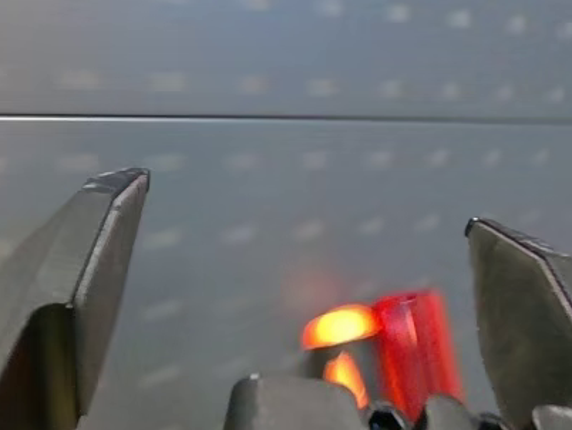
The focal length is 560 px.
From this vantage point, how far off is the point at column 367, row 224?
It's about 20.3 cm away.
From this vantage point, how far off is the point at column 326, row 420?
It's about 6.4 cm away.
From this vantage point, how far off is the point at column 96, row 144?
It's about 16.3 cm away.
From this vantage point, how far off is the point at column 382, row 134?
It's about 19.5 cm away.
From this vantage point, how far off is the point at column 392, row 244?
It's about 20.8 cm away.
From this vantage point, how far off is the point at column 460, row 247?
It's about 22.0 cm away.
